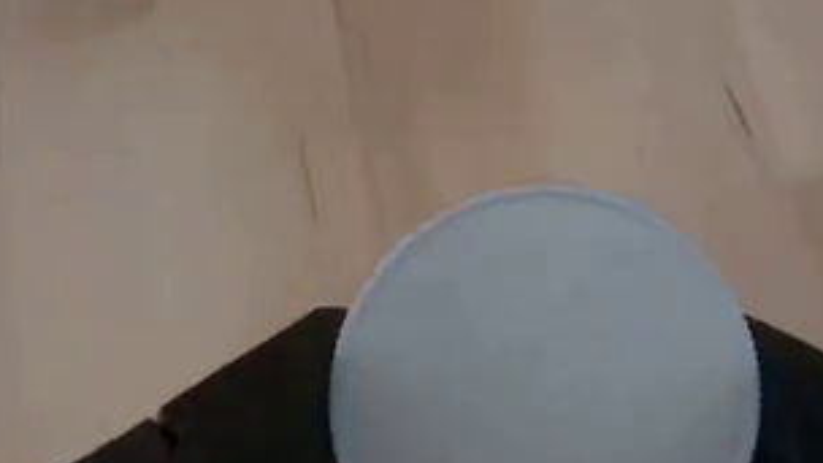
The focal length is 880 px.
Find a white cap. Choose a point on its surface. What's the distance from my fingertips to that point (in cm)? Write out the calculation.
Where the fingertips would meet: pixel (546, 363), depth ~ 11.0 cm
White cap: pixel (548, 391), depth ~ 9.0 cm
Ahead = object depth - fingertip depth = 9.0 - 11.0 = -2.0 cm
Right of the fingertips ~ -0.2 cm
Down from the fingertips ~ 0.0 cm
Straight-line distance = sqrt(ahead**2 + right**2 + down**2) = sqrt((-2.0)**2 + (-0.2)**2 + 0.0**2) = 2.0 cm
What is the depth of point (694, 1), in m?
0.205
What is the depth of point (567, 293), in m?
0.091
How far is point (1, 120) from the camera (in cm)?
22.5
